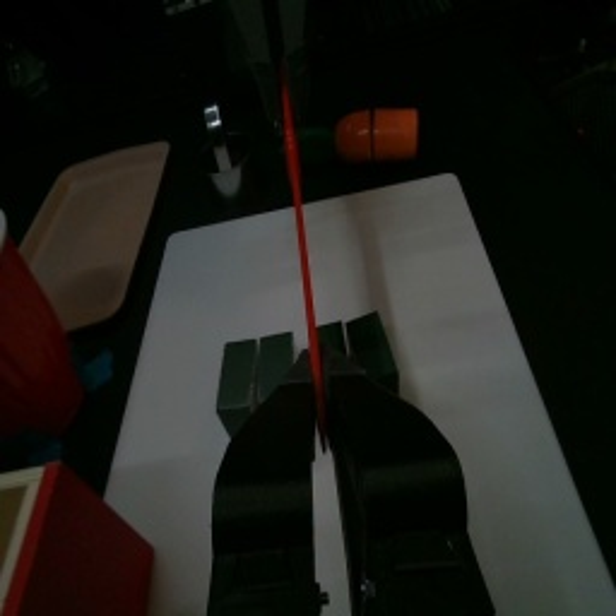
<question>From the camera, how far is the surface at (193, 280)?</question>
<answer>12.3 in</answer>
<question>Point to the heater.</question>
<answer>I can't see the heater here.</answer>
